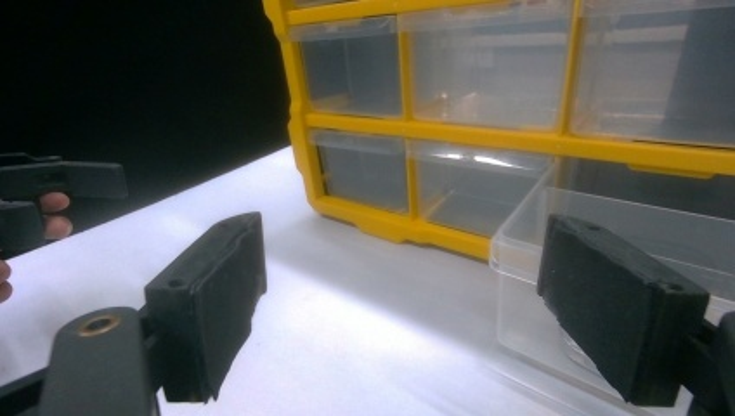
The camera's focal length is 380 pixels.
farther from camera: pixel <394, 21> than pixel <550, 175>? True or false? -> True.
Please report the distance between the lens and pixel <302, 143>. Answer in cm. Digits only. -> 39.4
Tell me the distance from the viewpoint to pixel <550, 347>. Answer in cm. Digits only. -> 19.4
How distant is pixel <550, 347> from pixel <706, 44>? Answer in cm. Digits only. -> 17.0
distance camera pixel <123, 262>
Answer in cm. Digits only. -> 39.7
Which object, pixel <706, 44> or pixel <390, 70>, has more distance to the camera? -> pixel <390, 70>
